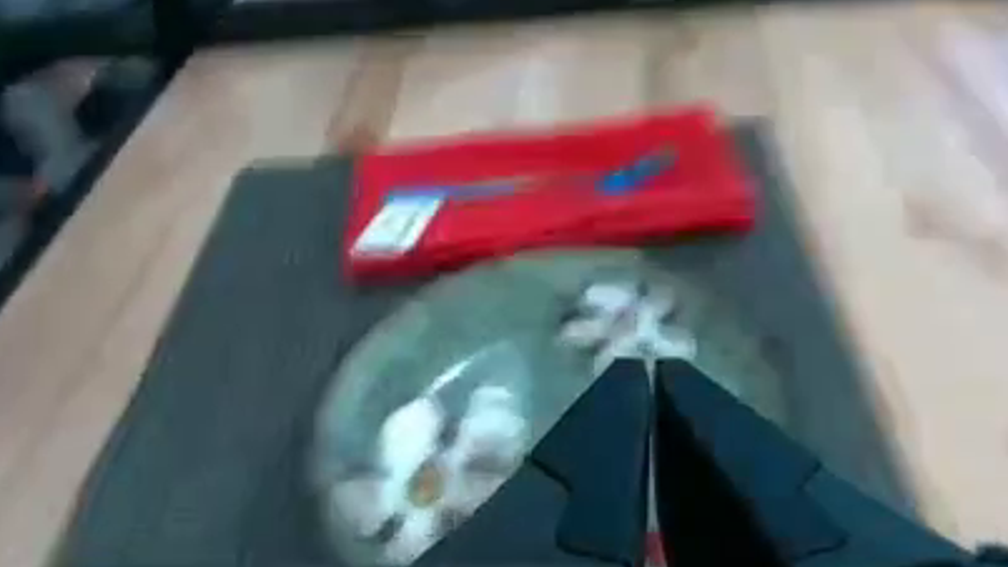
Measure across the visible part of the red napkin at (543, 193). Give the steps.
Actual size ≈ 24.5 cm
Edges: (350, 218), (746, 168)
Size in pixels = √((746 - 350)² + (218 - 168)²) = 399 px
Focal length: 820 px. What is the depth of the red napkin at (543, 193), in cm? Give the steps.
Distance from the camera = focal length × actual size / size in pixels = 820 × 24.5 / 399 = 50.4 cm
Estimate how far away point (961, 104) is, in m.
0.575
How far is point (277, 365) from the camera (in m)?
0.427
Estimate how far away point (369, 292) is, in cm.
46.7
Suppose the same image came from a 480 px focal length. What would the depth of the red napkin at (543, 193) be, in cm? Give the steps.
Distance from the camera = focal length × actual size / size in pixels = 480 × 24.5 / 399 = 29.5 cm
